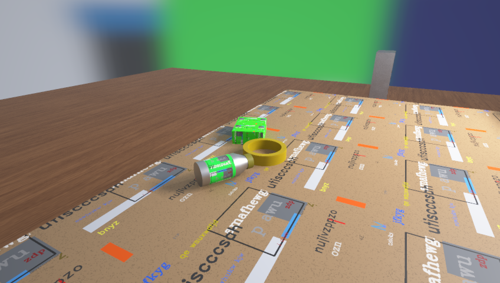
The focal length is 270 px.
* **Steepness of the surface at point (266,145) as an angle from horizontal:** 90 degrees
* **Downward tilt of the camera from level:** 23 degrees
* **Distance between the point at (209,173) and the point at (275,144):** 209 mm
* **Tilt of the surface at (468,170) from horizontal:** 0 degrees
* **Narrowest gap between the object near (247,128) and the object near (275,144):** 10 mm
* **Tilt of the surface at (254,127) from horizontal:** 0 degrees
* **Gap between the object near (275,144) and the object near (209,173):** 18 mm
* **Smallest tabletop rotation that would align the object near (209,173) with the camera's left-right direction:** 30 degrees
